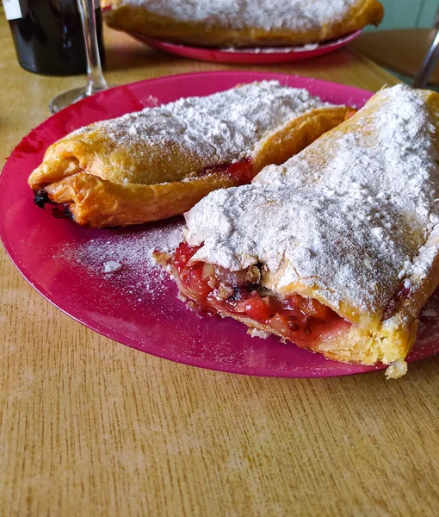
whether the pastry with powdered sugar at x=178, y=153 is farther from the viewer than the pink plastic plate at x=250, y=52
No.

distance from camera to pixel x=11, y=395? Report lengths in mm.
377 mm.

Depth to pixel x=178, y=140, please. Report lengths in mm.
475 mm.

